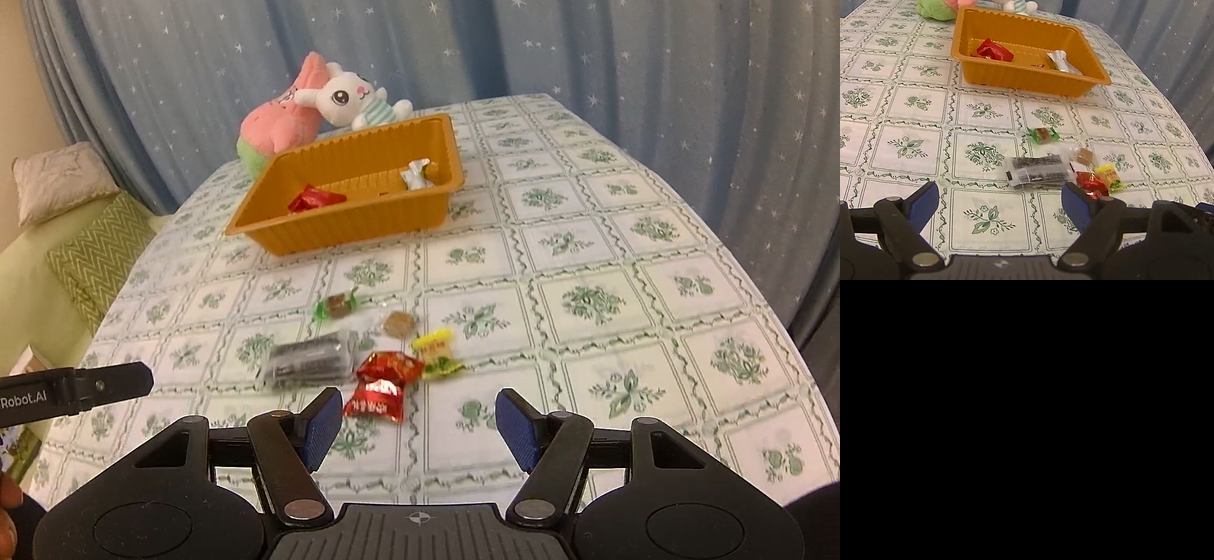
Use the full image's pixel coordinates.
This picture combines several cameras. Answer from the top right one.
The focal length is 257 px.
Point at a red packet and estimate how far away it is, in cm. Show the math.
Pixel: (993, 50)
Edges: (978, 46), (1013, 54)
Span in pixels = √((1013 − 978)² + (54 − 46)²) = 36 px
Physical span ≈ 6.8 cm
Depth = focal length × physical span / span in pixels = 257 × 6.8 / 36 = 48.5 cm
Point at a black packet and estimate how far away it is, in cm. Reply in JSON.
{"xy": [1037, 171], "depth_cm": 29.4}
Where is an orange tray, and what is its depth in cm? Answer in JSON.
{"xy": [1021, 24], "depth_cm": 52.3}
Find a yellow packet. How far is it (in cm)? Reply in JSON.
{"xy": [1110, 176], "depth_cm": 32.4}
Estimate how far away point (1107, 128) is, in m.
0.417
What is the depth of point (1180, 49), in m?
0.821
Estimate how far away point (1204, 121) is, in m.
1.042
